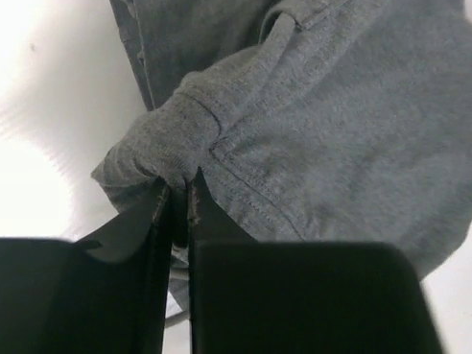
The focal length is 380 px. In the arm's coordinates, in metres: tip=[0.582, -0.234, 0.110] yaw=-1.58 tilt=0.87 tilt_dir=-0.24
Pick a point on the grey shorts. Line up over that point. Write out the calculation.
Grey shorts: at (321, 98)
Where the gripper would land: (150, 151)
Offset right in the image ~ 0.093 m
Offset up in the image ~ 0.034 m
Image right, in the arm's axes = (cos(yaw), sin(yaw)) = (cos(-1.58), sin(-1.58)) = (-0.009, -1.000)
Image up, in the arm's axes = (-sin(yaw), cos(yaw)) = (1.000, -0.009)
Move = offset right * image right + offset up * image up = 0.093 * (-0.009, -1.000) + 0.034 * (1.000, -0.009) = (0.033, -0.093) m
Target = tip + move = (0.582, -0.234) + (0.033, -0.093) = (0.615, -0.327) m
Length of the move = sqrt(0.033**2 + (-0.093)**2) = 0.099 m
Lined up to begin with (within 0.02 m)? 0.099 >= 0.02, so no
